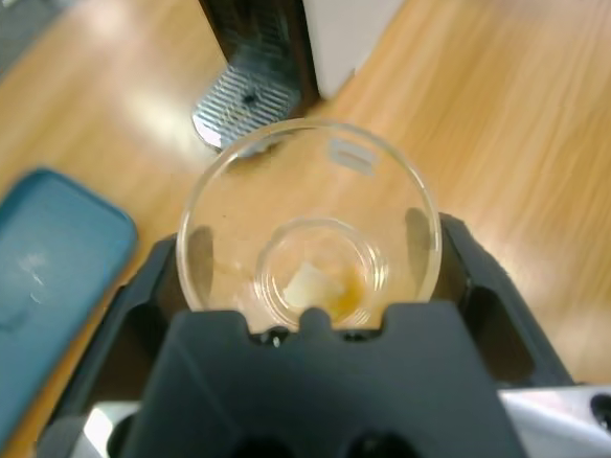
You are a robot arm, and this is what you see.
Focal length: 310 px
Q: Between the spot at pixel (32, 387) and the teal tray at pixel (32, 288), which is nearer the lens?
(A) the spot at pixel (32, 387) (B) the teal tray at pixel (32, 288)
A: A
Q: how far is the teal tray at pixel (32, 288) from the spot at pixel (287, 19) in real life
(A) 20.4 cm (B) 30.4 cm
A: B
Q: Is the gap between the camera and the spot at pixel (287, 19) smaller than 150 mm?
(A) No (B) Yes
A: A
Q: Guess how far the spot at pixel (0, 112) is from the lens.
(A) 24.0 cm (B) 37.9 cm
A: B
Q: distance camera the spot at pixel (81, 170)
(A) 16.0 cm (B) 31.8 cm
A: B
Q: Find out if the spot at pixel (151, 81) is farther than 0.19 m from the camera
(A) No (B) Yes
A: B
